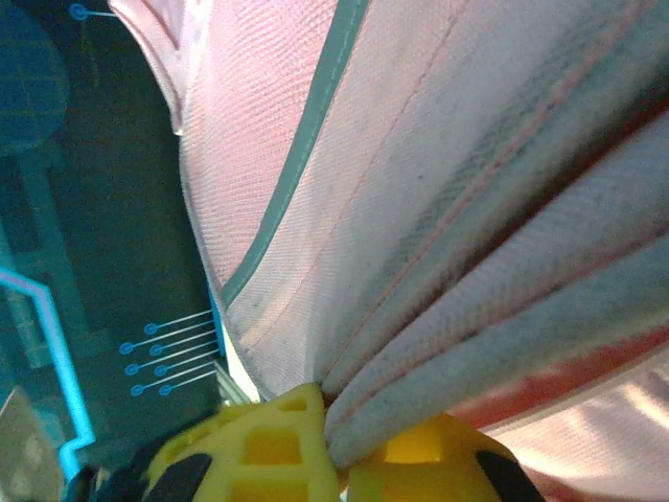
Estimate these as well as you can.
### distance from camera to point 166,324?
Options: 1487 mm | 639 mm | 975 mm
639 mm

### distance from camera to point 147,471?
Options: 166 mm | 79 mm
166 mm

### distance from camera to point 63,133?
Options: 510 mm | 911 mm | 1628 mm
510 mm

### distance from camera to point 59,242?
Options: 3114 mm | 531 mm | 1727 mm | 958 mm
531 mm

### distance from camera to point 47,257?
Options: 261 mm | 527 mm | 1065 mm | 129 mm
527 mm

